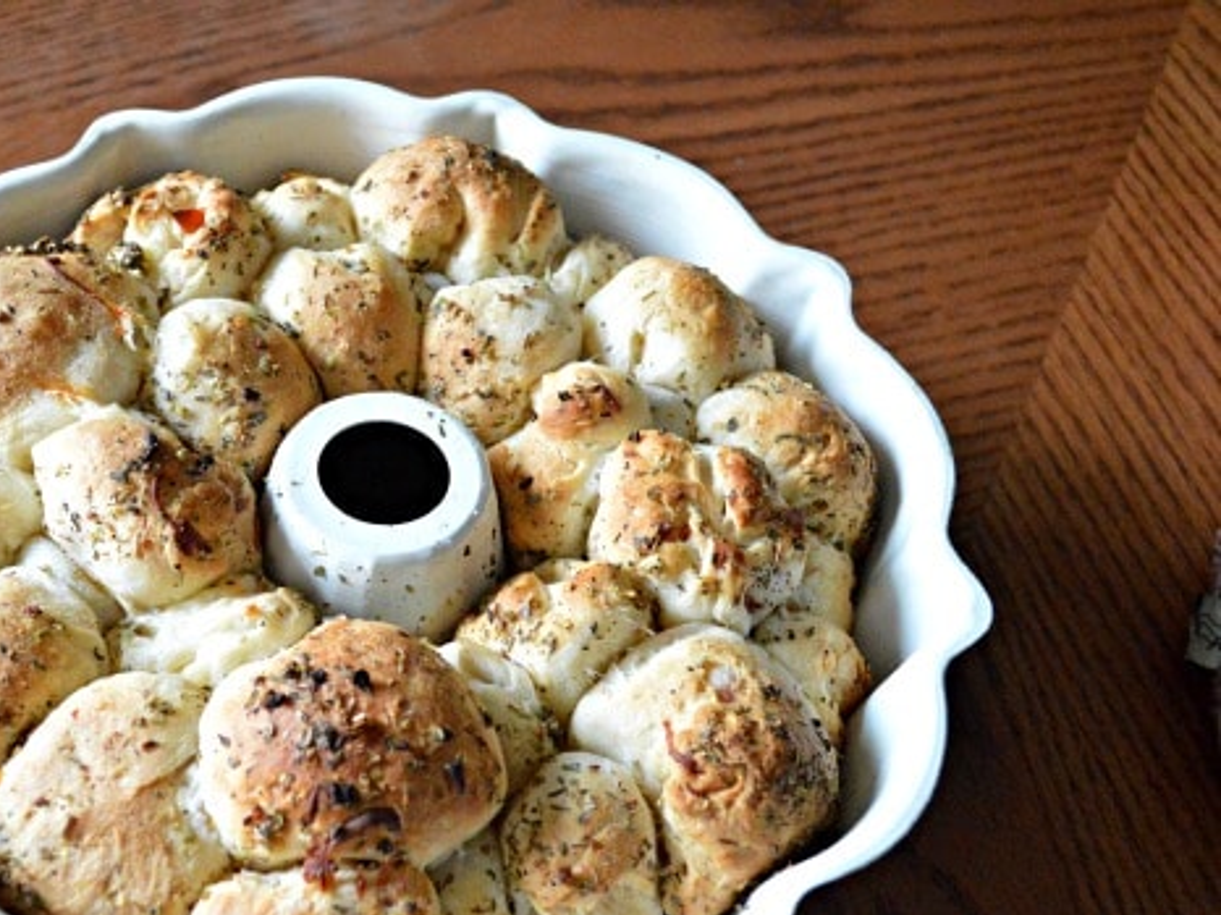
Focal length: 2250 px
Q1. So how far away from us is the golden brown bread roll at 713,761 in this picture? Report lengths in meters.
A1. around 0.45m

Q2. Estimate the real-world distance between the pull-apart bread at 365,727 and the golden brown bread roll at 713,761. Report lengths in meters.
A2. around 0.07m

